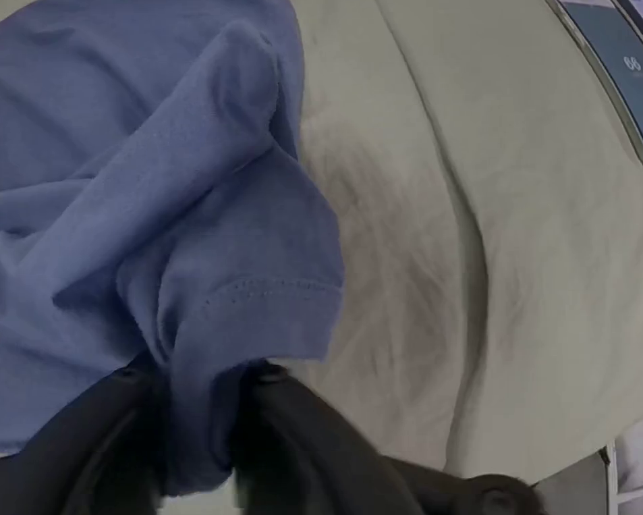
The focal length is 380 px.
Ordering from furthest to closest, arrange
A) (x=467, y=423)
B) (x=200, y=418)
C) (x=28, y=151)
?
(x=28, y=151), (x=467, y=423), (x=200, y=418)

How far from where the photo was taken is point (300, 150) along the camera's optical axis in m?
0.172

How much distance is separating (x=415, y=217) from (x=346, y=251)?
0.033 metres

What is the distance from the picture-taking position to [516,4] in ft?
0.663

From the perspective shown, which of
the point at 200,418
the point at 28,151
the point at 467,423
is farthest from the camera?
the point at 28,151

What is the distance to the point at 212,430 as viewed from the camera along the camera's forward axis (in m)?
0.088

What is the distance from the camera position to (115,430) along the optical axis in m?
0.064

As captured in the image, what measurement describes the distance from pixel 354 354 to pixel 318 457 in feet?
0.261

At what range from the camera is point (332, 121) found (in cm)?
17.6

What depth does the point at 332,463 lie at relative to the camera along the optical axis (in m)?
0.065

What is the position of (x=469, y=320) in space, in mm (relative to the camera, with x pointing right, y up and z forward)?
(59, -26, 147)

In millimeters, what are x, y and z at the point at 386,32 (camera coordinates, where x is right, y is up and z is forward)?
(44, 123, 193)

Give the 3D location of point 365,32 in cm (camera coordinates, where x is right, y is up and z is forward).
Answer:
(3.2, 12.4, 19.3)

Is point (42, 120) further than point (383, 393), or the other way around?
point (42, 120)

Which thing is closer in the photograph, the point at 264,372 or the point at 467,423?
the point at 264,372

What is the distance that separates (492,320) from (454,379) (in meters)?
0.027

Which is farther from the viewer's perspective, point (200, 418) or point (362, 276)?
point (362, 276)

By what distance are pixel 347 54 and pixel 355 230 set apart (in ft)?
0.329

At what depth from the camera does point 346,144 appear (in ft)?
0.564

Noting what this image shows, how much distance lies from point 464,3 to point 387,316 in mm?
196

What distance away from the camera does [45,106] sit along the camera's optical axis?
0.162 metres

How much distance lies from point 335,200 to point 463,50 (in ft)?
0.390

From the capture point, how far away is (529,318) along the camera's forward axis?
14.7 cm
